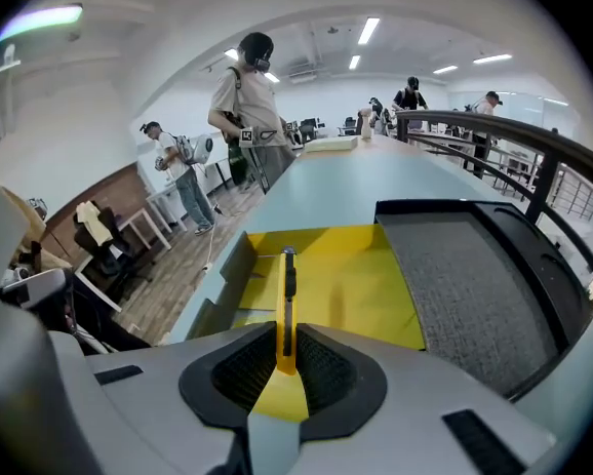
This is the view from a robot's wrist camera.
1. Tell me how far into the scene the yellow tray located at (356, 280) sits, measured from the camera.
0.183 meters
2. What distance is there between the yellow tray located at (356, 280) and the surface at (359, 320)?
0.052 meters
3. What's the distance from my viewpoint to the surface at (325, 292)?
0.179 meters
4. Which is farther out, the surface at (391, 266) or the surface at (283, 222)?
the surface at (283, 222)
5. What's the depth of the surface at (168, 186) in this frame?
2.062 meters
